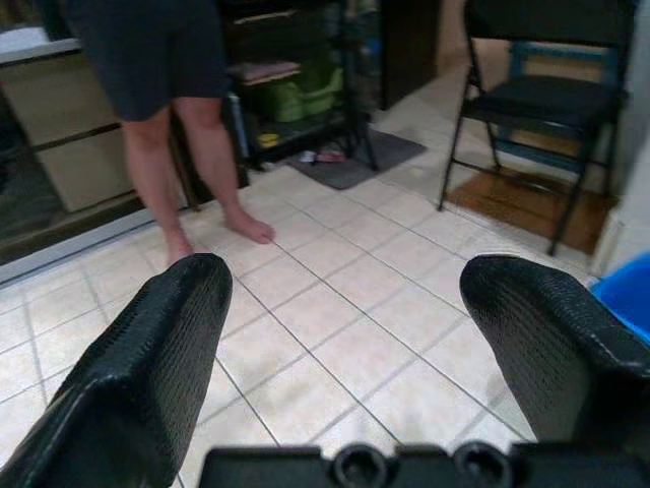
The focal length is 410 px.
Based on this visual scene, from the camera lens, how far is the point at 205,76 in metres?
1.088

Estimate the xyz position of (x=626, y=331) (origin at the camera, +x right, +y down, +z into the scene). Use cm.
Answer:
(4.5, 1.4, 6.1)

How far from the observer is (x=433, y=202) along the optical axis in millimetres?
1441

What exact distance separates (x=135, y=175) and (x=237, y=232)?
0.363 metres

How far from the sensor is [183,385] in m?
0.070

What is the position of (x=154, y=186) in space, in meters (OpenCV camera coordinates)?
(-0.492, -0.153, 1.193)

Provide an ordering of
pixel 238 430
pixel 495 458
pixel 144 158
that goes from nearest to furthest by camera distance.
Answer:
pixel 495 458 → pixel 238 430 → pixel 144 158

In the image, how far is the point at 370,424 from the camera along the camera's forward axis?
2.699ft

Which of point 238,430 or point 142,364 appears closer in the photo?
point 142,364

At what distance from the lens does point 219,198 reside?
53.03 inches

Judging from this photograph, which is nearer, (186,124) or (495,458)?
(495,458)

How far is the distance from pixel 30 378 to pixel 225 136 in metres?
0.819

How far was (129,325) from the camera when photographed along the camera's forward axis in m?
0.066

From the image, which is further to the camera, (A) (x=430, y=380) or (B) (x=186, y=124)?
(B) (x=186, y=124)

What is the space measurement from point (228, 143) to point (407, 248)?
64.3 cm

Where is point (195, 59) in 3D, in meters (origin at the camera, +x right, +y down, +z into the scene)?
(-0.330, -0.458, 1.052)

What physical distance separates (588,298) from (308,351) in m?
0.948

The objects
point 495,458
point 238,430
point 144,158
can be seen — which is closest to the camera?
point 495,458

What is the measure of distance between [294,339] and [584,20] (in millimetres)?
978

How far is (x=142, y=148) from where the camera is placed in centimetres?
112.7

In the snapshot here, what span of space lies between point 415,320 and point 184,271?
0.996 metres

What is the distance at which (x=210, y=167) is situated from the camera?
1.277m

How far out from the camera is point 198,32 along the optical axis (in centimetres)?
102.4
